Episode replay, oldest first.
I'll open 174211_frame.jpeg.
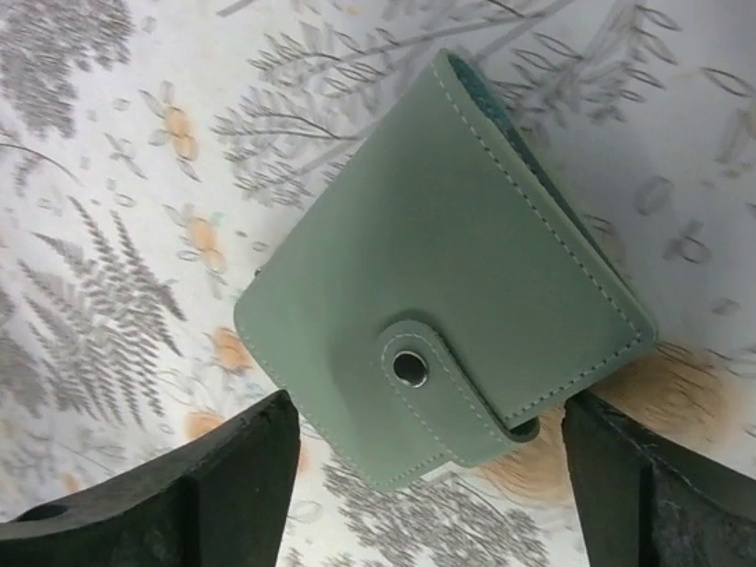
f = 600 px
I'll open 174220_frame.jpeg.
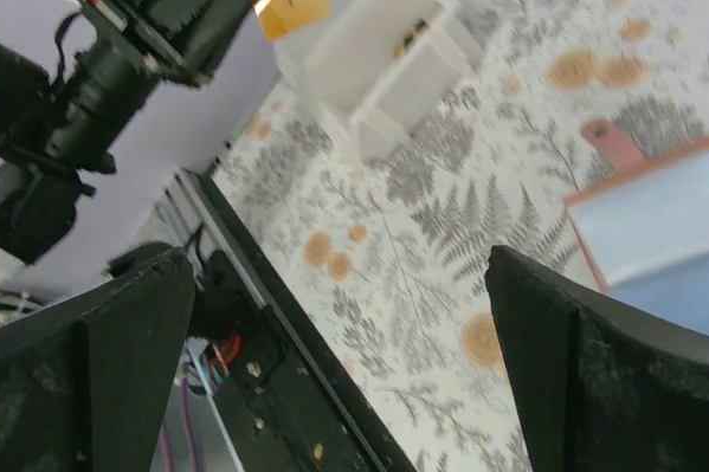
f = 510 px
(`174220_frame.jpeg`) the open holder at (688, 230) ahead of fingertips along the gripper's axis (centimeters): 11.0
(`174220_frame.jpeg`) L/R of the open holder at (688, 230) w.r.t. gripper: right
